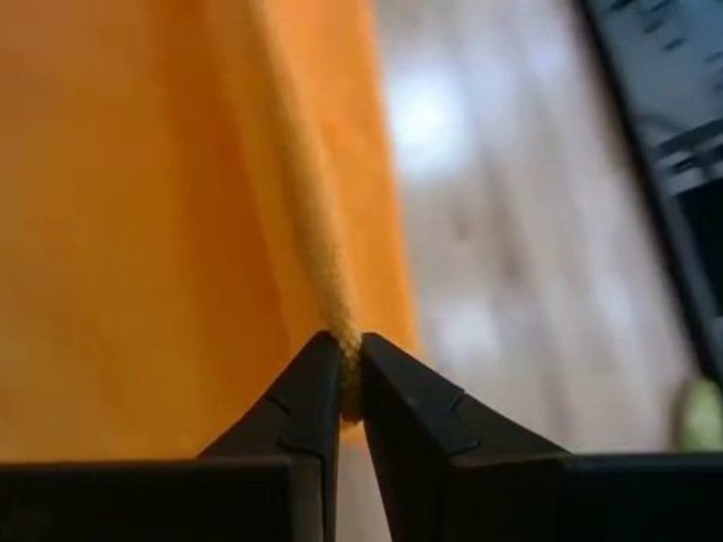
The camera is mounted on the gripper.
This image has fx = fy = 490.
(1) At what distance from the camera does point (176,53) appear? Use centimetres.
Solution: 20.1 centimetres
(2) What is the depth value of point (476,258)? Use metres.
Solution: 0.304 metres
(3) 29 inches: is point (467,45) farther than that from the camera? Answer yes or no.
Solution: no
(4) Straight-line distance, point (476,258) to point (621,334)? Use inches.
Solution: 6.6 inches
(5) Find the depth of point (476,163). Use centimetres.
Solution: 33.3 centimetres
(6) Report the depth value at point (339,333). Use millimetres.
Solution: 103 millimetres
